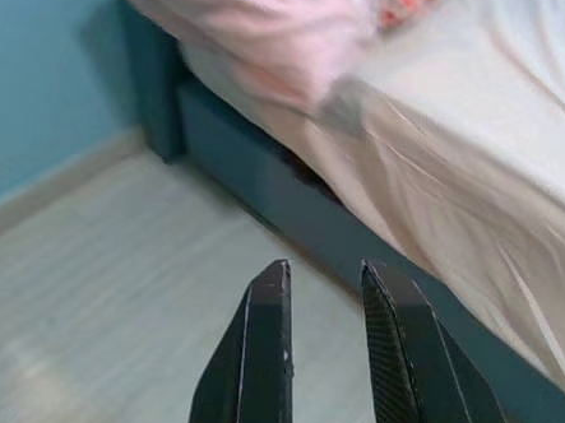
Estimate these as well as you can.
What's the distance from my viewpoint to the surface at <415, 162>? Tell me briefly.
Estimated at 649 millimetres.
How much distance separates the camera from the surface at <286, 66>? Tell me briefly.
Its depth is about 621 millimetres.
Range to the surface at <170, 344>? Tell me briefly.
The surface at <170, 344> sits about 883 millimetres away.
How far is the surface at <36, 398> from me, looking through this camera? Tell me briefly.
Its depth is about 829 millimetres.
